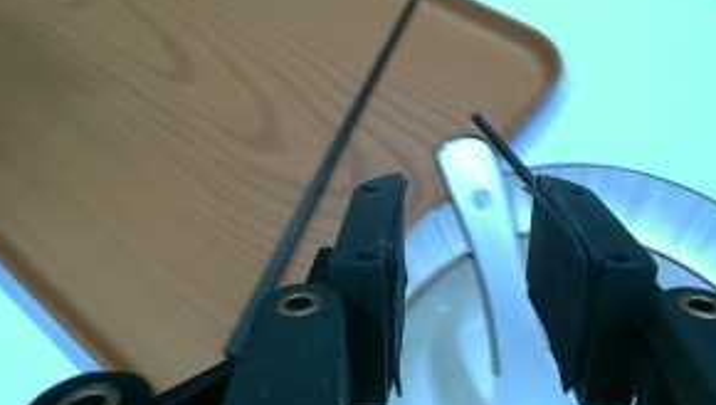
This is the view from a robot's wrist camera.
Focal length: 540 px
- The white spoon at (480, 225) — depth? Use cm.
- That's 15.0 centimetres.
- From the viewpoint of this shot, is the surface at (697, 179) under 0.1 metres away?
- Nope
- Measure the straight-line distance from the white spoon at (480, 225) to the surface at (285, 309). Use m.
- Best guess: 0.090 metres.
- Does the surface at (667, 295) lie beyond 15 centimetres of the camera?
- Nope
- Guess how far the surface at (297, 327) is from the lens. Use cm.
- The depth is 6.7 centimetres.
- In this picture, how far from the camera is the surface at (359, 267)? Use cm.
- 7.5 centimetres or so.
